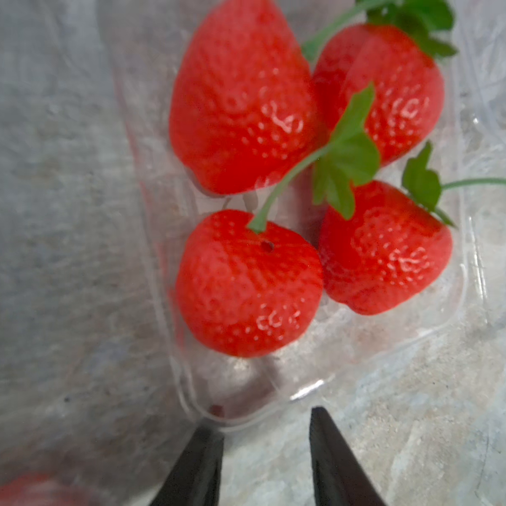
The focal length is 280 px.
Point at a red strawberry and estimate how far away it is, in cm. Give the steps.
Location: (247, 125)
Endpoints: (170, 114), (309, 75)
Apparent size = sqrt((309 - 170)**2 + (114 - 75)**2) = 144 px
Physical size ~ 3.6 cm
Depth = focal length * physical size / apparent size = 280 * 3.6 / 144 = 7.0 cm
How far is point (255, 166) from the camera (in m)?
0.070
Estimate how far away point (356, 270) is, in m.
0.089
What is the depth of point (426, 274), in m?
0.088
